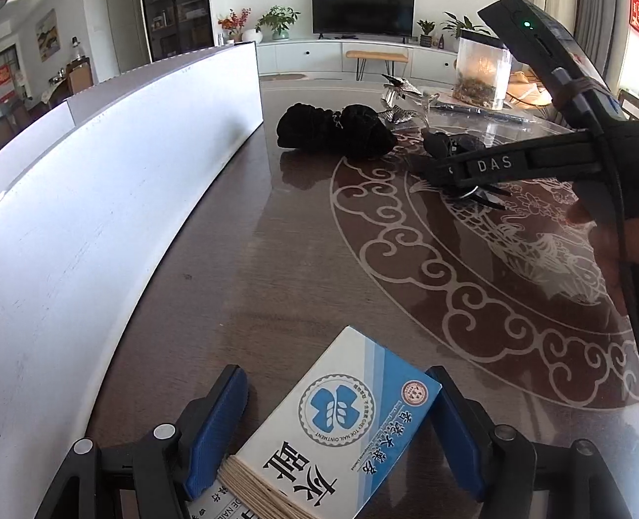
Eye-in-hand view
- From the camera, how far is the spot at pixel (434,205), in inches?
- 8.0 in
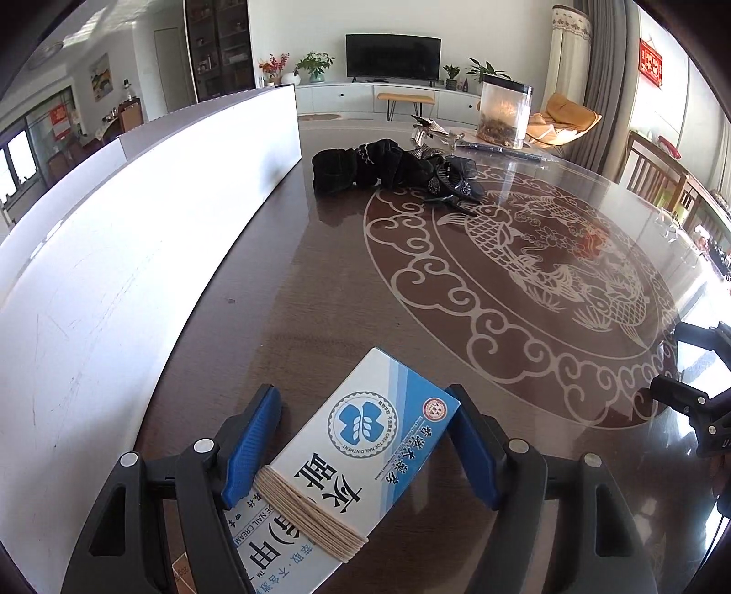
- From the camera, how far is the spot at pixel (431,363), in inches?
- 5.3 in
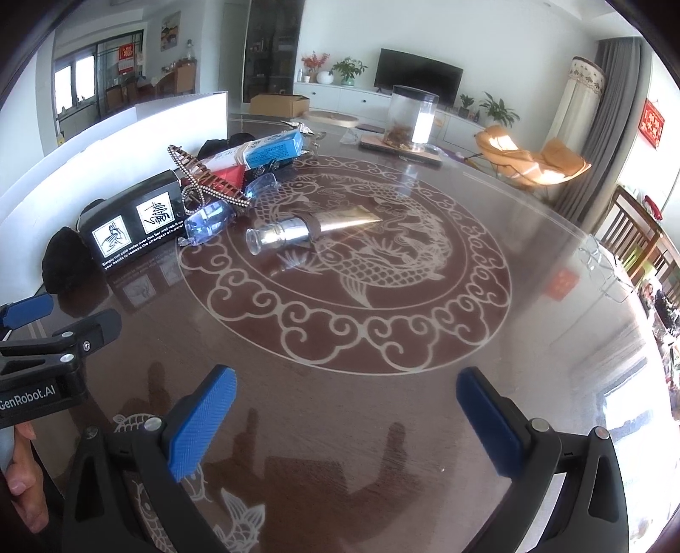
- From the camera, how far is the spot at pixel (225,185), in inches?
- 8.6 in
